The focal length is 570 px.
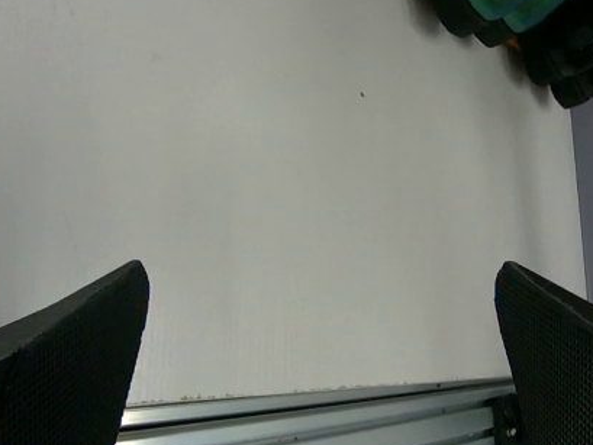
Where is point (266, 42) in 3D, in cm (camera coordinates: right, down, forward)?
(-2.3, -14.1, 44.4)

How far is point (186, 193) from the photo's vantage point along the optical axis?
1.244ft

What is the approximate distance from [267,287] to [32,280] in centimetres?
16.0

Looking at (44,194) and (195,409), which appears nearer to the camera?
(44,194)

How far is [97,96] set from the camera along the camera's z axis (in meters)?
0.347

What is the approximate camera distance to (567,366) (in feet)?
0.342

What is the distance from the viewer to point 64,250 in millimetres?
322

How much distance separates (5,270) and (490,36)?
21.63 inches

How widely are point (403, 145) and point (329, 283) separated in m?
0.174

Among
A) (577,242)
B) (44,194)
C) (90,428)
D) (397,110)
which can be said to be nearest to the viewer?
(90,428)

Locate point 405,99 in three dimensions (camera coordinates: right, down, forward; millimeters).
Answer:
(109, -124, 564)

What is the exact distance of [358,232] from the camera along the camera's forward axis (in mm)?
491

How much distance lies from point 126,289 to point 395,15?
1.676ft

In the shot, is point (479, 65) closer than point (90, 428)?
No

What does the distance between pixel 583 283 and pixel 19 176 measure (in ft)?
2.556

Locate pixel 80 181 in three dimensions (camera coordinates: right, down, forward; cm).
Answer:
(-12.3, -2.3, 33.3)

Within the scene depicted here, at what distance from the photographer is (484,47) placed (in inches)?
27.59

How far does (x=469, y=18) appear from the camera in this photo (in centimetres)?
56.6

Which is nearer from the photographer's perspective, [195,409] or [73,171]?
[73,171]

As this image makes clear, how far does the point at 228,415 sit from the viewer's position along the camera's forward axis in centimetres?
38.1

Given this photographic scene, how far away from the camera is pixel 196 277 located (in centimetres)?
37.6

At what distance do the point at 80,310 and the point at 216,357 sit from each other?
0.908ft

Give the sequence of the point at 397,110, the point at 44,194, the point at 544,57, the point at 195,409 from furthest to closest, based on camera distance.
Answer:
1. the point at 544,57
2. the point at 397,110
3. the point at 195,409
4. the point at 44,194
